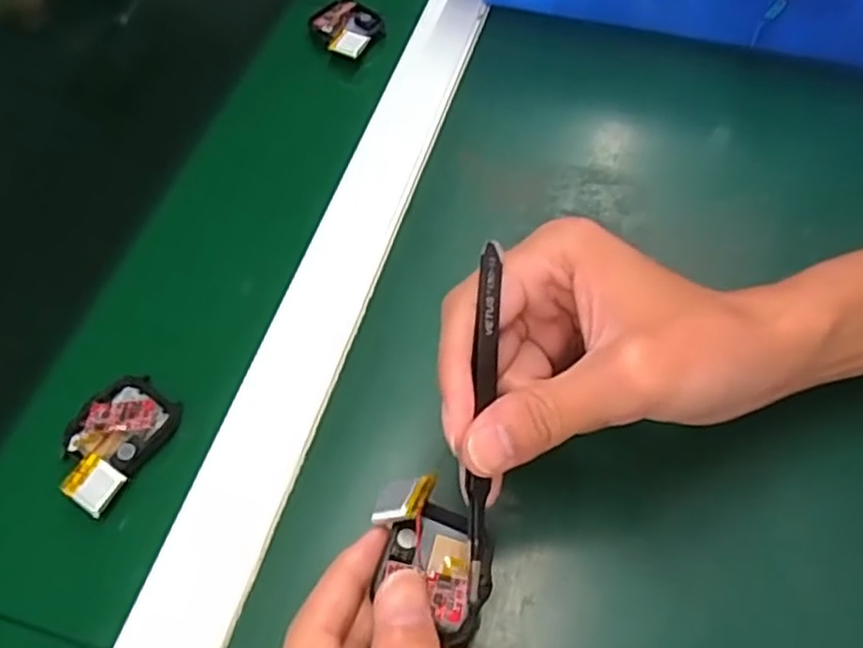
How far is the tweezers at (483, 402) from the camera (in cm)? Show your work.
Edge pixels: (487, 241), (473, 605)
Actual size parallel to the image plane ≈ 12.2 cm
Size in pixels = √((487 − 473)² + (605 − 241)²) = 364 px
Focal length ≈ 720 px
Distance from the camera = focal length × actual size ÷ size in pixels = 720 × 12.2 ÷ 364 = 24.1 cm
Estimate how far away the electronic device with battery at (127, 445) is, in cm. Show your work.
Edge pixels: (156, 389), (62, 494)
Actual size parallel to the image plane ≈ 6.2 cm
Size in pixels = √((156 − 62)² + (494 − 389)²) = 141 px
Distance from the camera = focal length × actual size ÷ size in pixels = 720 × 6.2 ÷ 141 = 31.7 cm
